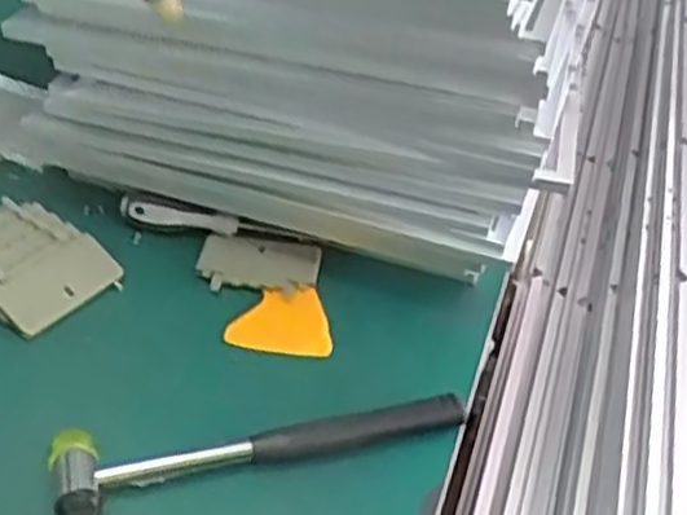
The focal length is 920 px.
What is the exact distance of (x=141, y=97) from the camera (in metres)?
0.601

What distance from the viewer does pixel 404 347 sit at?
2.104 ft

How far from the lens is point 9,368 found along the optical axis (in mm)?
594

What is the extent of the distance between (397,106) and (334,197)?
81mm

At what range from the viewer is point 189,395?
0.606 metres

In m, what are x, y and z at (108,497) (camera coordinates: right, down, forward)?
(-0.131, 0.134, 0.513)

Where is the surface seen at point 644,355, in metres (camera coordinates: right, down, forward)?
(0.322, 0.104, 0.992)

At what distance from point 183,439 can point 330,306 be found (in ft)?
0.451

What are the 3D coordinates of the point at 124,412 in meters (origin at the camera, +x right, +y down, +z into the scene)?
(-0.144, 0.101, 0.605)

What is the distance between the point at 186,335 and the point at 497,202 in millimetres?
223

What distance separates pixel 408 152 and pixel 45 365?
272 millimetres

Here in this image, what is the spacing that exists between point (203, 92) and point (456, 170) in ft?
0.548

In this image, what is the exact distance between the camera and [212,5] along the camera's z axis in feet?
1.741

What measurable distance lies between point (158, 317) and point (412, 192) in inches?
7.56

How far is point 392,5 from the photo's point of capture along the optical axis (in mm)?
502

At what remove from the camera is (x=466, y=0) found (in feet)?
1.598

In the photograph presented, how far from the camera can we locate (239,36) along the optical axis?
54.2 cm

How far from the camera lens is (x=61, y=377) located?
59.8cm

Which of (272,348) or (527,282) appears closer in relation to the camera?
(272,348)

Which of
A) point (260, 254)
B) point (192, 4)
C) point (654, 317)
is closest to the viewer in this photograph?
point (192, 4)

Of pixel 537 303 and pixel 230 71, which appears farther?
pixel 537 303

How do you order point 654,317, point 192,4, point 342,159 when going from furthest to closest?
point 654,317
point 342,159
point 192,4

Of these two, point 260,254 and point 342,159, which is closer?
point 342,159
